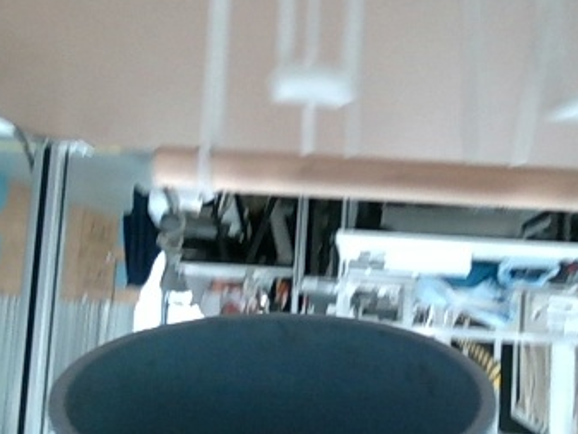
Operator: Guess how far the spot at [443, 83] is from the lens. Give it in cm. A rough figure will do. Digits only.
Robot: 60
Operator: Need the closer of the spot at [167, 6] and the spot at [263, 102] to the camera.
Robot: spot at [167, 6]
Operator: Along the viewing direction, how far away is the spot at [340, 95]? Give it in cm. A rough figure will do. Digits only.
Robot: 66
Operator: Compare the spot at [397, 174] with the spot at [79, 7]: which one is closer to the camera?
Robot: spot at [397, 174]
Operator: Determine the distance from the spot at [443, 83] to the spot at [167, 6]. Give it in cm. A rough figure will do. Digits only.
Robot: 25
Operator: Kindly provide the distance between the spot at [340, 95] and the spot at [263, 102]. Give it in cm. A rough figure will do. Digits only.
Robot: 9
